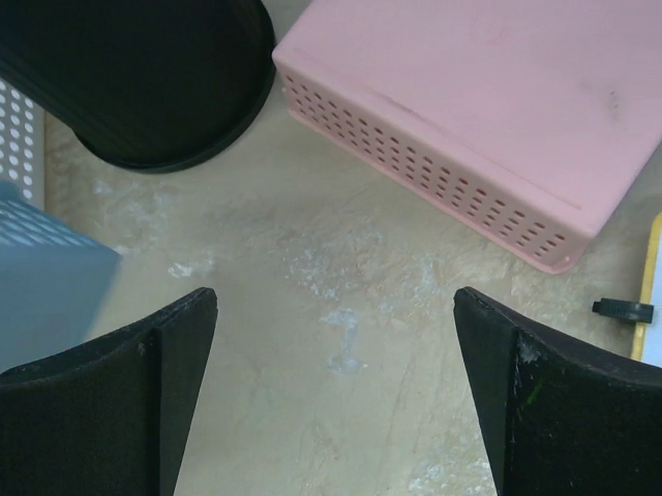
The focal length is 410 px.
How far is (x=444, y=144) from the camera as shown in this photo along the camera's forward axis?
27.5 centimetres

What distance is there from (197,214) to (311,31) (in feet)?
0.634

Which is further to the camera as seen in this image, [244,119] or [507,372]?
[244,119]

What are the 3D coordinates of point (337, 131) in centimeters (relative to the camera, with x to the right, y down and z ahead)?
(0.0, -10.8, 36.2)

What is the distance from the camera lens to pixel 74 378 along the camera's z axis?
7.1cm

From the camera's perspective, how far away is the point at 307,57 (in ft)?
1.009

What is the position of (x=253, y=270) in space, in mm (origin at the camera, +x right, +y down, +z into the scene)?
(-76, 15, 368)

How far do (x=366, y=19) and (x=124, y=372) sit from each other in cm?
30.7

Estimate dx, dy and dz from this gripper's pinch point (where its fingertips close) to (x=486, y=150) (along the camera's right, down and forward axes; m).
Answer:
(0.100, -0.084, 0.119)

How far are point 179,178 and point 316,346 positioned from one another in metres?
0.214

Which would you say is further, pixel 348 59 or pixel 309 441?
pixel 309 441

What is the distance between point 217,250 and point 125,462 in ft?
0.991

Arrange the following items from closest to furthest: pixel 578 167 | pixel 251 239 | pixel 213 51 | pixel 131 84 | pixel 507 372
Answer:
1. pixel 507 372
2. pixel 578 167
3. pixel 131 84
4. pixel 213 51
5. pixel 251 239

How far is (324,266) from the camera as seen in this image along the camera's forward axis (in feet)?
1.173

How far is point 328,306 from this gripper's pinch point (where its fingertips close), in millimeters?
202

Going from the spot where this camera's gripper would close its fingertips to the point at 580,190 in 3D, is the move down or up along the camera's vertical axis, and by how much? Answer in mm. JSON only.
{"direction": "up", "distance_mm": 55}

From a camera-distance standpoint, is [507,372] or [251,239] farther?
[251,239]

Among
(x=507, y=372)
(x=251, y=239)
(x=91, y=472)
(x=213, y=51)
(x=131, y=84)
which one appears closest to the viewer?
(x=91, y=472)

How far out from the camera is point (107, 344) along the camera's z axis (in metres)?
0.092

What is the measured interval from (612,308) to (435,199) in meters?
0.154

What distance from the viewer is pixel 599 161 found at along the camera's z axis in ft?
0.834

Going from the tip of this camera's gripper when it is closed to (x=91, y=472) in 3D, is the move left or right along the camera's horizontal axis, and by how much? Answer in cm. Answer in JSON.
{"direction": "left", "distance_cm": 4.6}

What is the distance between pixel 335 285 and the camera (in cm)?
35.2

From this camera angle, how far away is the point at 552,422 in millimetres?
82

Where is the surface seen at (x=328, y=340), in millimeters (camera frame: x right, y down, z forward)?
(-8, 73, 344)

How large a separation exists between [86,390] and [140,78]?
11.52 inches

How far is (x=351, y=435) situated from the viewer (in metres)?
0.325
